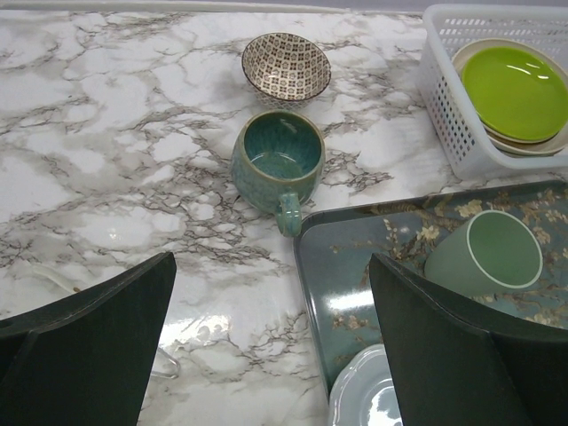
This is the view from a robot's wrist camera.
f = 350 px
Input: The speckled bowl @ (287, 68) vs. the dark teal handled mug: which is farther from the gripper fingertips?
Output: the speckled bowl
Input: Tell me if the grey tray @ (335, 243) is on the right or left side of the gripper as shown in the photo.
Output: right
Input: Answer up or down. In the frame, which way is the dark teal handled mug from the grey tray @ (335, 243)?
Output: up
